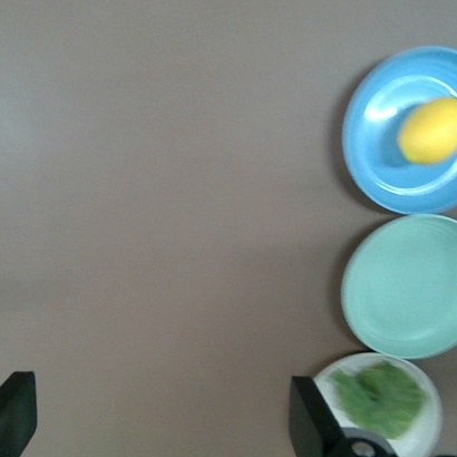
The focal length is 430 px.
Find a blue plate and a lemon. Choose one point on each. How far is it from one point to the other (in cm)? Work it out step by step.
Blue plate: pixel (414, 77), depth ≈ 52.0 cm
Lemon: pixel (434, 130), depth ≈ 48.5 cm
Gap in the image plane ≈ 7.4 cm
Depth gap = 52.0 - 48.5 = 3.5 cm
Straight-line distance = √(gap in the image plane² + depth gap²) = √(7.4² + 3.5²) = 8.2 cm
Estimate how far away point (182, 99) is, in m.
0.53
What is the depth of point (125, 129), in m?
0.53
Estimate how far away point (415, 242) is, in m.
0.56
